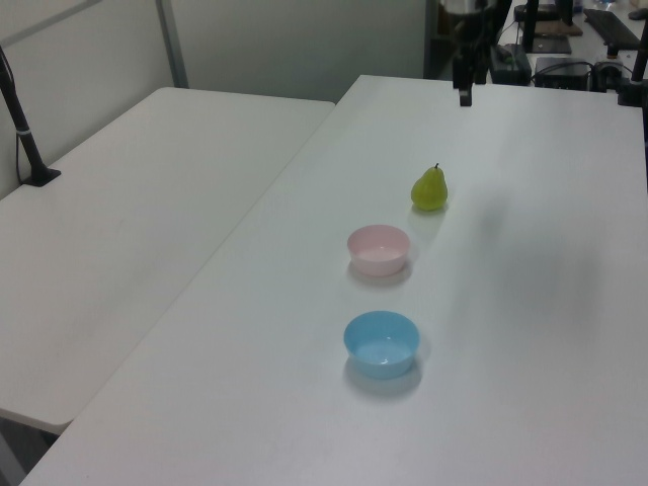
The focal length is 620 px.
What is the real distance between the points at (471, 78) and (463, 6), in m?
0.129
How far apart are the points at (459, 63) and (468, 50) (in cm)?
3.3
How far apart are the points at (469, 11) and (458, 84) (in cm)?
12.5
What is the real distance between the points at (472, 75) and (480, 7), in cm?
11.9
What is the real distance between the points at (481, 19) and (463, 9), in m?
0.040
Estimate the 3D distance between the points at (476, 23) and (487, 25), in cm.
2.5
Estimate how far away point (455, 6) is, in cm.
105.4
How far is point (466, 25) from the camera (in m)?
1.072
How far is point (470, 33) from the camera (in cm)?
107.8
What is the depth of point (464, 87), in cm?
110.5
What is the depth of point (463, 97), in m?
1.138
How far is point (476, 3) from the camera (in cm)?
104.1
